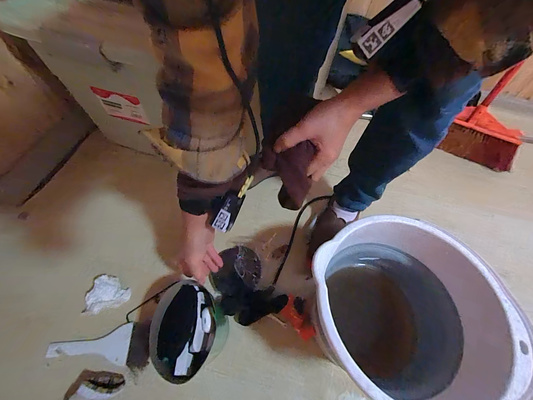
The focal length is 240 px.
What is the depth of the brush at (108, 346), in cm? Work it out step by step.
Edges: (47, 348), (149, 352)
Real size across the line of sight ≈ 19.5 cm
Size in the image = √((149 − 47)² + (352 − 348)²) = 102 px
Depth = focal length × real size ÷ size in the image = 240 × 19.5 ÷ 102 = 45.9 cm
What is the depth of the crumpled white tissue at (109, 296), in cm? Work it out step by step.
Edges: (85, 294), (131, 294)
Real size across the line of sight ≈ 9.6 cm
Size in the image = 131 − 85 = 46 px
Depth = focal length × real size ÷ size in the image = 240 × 9.6 ÷ 46 = 50.1 cm
